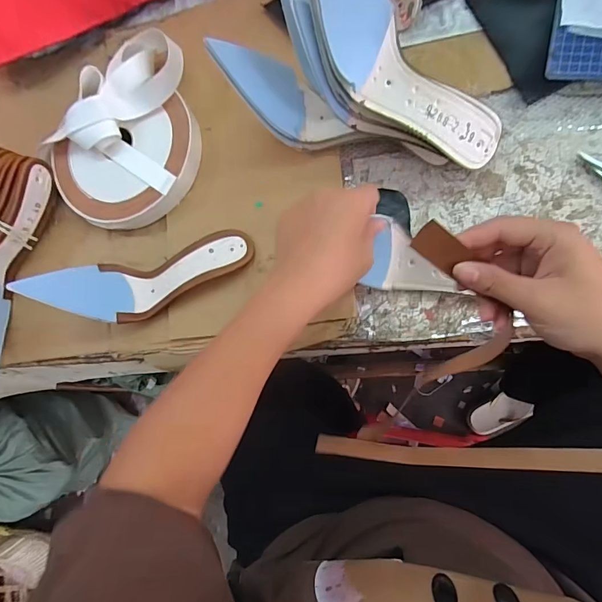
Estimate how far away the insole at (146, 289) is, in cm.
43.7
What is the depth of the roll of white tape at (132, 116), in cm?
46.7
